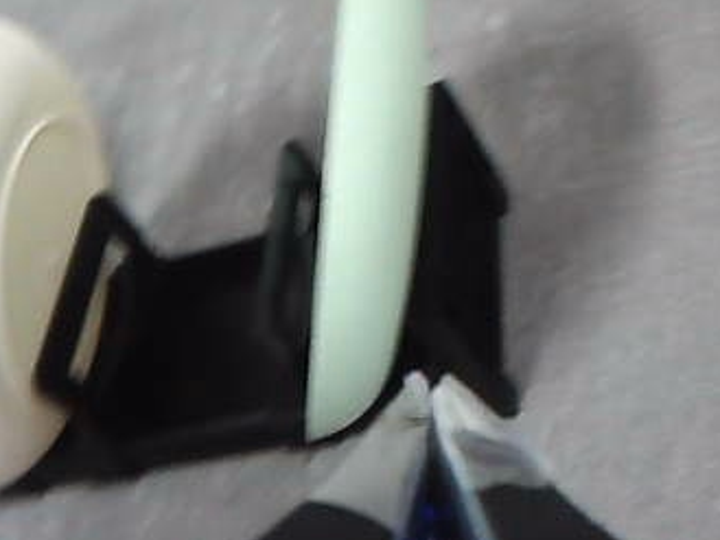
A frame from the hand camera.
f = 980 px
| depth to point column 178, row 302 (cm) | 50 |
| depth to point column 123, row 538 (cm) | 44 |
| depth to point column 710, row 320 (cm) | 37 |
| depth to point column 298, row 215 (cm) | 43 |
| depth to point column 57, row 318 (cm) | 42 |
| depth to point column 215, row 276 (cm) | 50 |
